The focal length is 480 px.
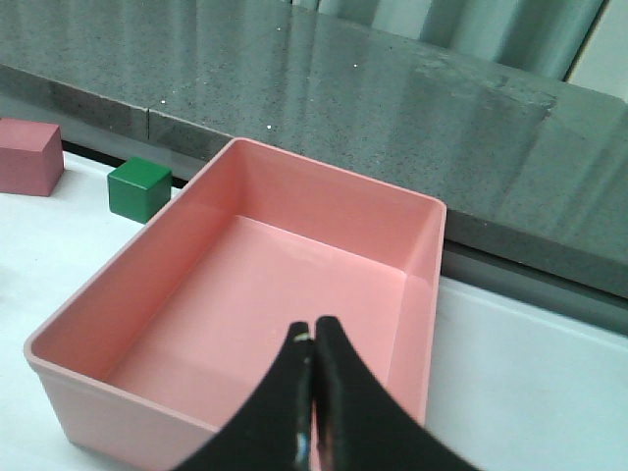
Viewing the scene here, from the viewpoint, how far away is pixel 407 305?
468 mm

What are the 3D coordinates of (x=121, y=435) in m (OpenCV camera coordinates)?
(-0.122, 0.130, 0.301)

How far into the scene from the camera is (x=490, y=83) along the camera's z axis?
0.859m

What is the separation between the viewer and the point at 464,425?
15.99 inches

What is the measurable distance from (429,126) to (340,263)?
0.261 meters

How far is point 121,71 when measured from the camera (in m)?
0.613

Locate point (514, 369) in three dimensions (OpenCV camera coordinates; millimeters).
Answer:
(188, 138, 463)

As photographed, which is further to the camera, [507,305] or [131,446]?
[507,305]

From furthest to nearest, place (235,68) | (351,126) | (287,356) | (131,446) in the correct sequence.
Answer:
(235,68) > (351,126) > (131,446) > (287,356)

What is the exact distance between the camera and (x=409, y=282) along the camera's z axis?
1.662ft

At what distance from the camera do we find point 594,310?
524mm

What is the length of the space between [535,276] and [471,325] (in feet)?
0.303

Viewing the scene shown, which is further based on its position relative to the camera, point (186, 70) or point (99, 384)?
point (186, 70)

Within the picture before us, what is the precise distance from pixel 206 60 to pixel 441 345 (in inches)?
19.89

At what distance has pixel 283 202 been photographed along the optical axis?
0.538m

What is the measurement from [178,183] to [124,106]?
0.105 metres

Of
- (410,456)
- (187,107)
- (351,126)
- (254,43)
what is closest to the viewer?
(410,456)

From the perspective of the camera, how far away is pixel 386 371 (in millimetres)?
430

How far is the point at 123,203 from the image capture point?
1.724 ft

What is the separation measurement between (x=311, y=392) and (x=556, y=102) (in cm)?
89.6

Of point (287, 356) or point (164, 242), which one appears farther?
point (164, 242)

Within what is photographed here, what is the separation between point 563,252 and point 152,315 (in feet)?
1.321

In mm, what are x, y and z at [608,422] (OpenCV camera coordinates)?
(261, 176, 433)
